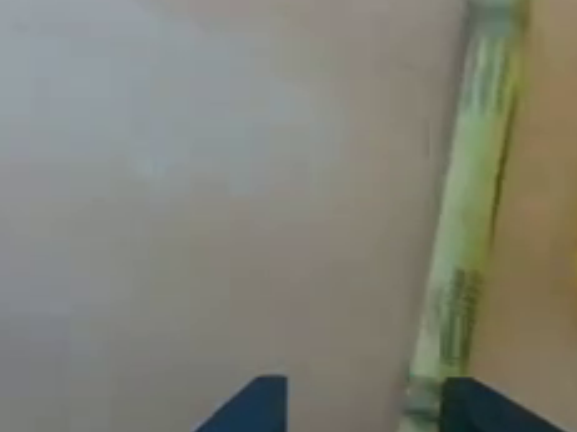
How much distance separates the camera from the yellow-green crayon near (460, 265) (m)? Just the number.

0.129

Determine whether the spot at pixel (463, 363) is located at a distance greater than 0.3 m from the camera.

No.

Range to the spot at pixel (548, 383) (m)? Just the number.

0.126

For the log: distance between the yellow-green crayon near (460, 265) and the spot at pixel (418, 413) (m)? Just the number.

0.024

